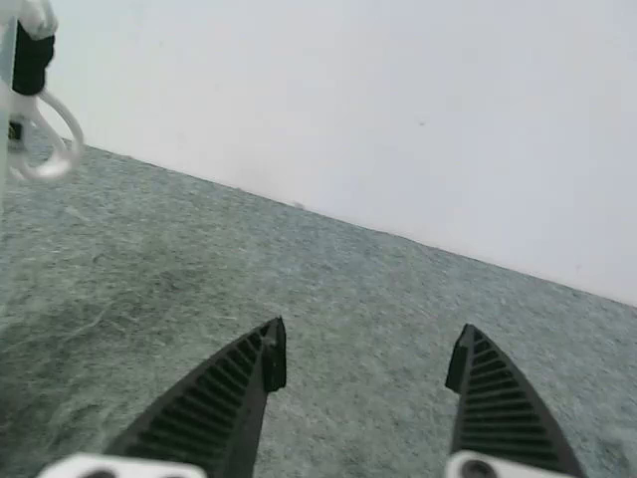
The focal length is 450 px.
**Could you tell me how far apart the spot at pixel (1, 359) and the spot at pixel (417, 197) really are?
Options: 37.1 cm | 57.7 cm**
37.1 cm

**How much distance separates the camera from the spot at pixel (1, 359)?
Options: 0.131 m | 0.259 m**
0.259 m

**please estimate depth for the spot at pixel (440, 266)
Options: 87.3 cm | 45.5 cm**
45.5 cm

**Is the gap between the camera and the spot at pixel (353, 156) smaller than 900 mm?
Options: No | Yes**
Yes

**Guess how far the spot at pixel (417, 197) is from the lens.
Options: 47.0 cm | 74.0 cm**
47.0 cm

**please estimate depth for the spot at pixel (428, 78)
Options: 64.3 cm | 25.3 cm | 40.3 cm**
40.3 cm

